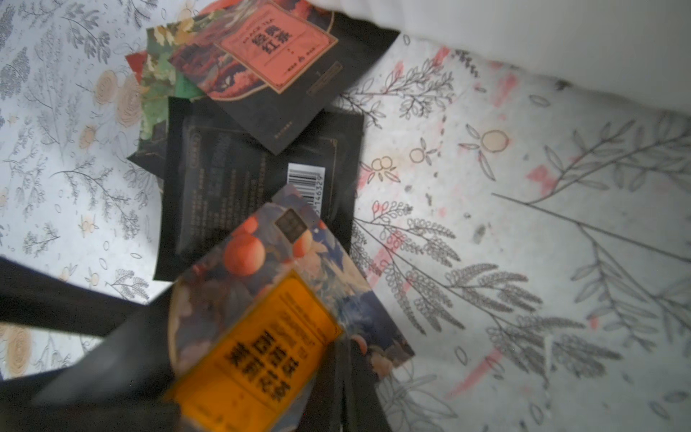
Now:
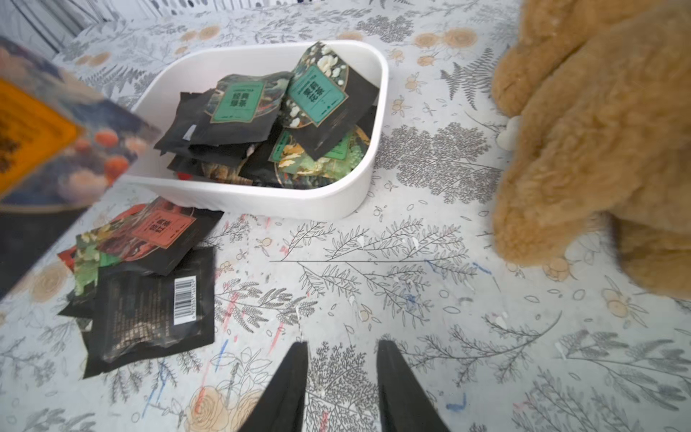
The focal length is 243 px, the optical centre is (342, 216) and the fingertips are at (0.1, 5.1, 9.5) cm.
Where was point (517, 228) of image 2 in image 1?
out of view
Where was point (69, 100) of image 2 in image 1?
out of view
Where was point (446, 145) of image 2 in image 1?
out of view
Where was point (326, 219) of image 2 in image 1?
out of view
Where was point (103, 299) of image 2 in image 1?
[177, 162]
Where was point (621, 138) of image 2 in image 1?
out of view
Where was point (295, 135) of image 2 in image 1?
out of view
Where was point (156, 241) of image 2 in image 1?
[263, 70]
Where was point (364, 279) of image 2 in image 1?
out of view
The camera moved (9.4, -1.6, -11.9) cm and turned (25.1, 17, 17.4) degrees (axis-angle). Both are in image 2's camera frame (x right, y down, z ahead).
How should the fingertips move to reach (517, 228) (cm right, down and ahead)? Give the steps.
Same point in image 1: out of view, so can't triangulate
Estimated depth ≈ 16.2 cm
Right of the camera = (x − centre x) × depth ÷ focal length = (517 − 342) × 16.2 ÷ 243 = 11.7 cm
Down from the camera = (y − centre y) × depth ÷ focal length = (228 − 216) × 16.2 ÷ 243 = 0.8 cm
From the fingertips = (right, down, depth) − fingertips = (11.7, 0.8, 16.2) − (0.1, 5.1, 9.5) = (11.6, -4.3, 6.7) cm
Between the fingers? no
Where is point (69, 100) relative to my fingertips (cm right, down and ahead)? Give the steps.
Same point in image 1: out of view, so can't triangulate
Estimated depth ≈ 12.1 cm
Right of the camera ≈ -13.6 cm
Down from the camera ≈ -5.4 cm
From the fingertips = (right, down, depth) − fingertips = (-13.6, -5.4, 12.1) − (0.1, 5.1, 9.5) = (-13.7, -10.5, 2.6) cm
Between the fingers? no
